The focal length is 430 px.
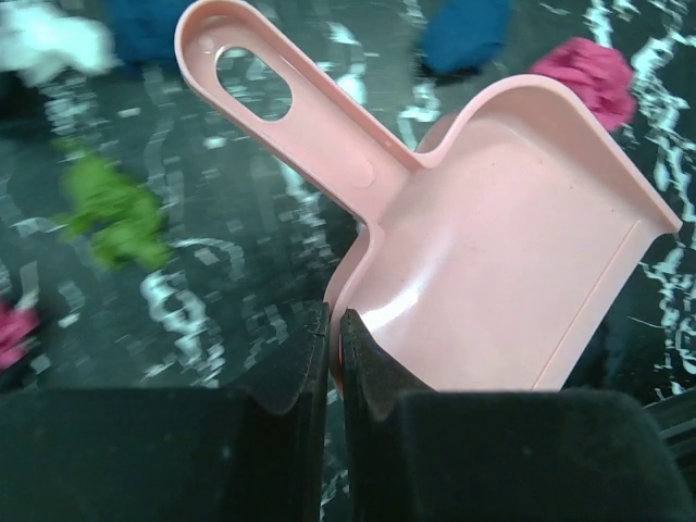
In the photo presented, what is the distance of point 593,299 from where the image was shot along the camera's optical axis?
18.9 cm

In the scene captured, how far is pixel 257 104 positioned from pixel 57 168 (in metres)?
0.12

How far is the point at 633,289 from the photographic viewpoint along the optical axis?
263 mm

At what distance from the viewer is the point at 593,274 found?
0.611 ft

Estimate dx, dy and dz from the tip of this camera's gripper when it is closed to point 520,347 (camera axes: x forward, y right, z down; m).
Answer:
(0.038, 0.082, 0.019)

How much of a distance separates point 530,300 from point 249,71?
186mm

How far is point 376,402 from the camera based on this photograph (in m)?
0.07

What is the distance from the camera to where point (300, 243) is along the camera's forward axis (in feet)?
0.82

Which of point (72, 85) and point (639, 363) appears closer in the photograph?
point (72, 85)

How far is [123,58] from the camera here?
0.22 meters

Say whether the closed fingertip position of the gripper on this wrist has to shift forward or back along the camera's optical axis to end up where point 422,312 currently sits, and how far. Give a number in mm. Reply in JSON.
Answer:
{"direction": "forward", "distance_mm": 23}

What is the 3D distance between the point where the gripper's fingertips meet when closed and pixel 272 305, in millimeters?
112

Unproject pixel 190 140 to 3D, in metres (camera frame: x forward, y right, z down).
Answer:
(0.237, -0.083, -0.069)

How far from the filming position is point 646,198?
0.575 feet

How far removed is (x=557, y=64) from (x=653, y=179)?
9.7cm

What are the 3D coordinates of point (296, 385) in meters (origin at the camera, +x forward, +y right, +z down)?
(0.079, -0.008, 0.023)

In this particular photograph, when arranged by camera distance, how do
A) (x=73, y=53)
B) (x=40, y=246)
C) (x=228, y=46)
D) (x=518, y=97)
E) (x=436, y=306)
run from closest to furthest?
(x=228, y=46), (x=518, y=97), (x=436, y=306), (x=73, y=53), (x=40, y=246)

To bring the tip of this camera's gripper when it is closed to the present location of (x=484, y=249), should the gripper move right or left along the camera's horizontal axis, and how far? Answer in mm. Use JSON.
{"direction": "right", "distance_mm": 60}

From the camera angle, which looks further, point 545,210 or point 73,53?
point 73,53

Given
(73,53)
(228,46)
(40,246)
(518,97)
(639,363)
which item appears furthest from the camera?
(639,363)

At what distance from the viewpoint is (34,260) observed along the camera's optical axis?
244 millimetres

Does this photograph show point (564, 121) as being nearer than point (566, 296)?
Yes

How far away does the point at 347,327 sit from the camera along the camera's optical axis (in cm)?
11.9

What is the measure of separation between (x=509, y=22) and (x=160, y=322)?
26.4 cm

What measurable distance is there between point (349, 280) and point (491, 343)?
3.25 inches

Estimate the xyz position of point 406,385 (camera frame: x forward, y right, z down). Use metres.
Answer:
(0.080, 0.012, 0.023)

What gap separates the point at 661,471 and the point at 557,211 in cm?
16.5
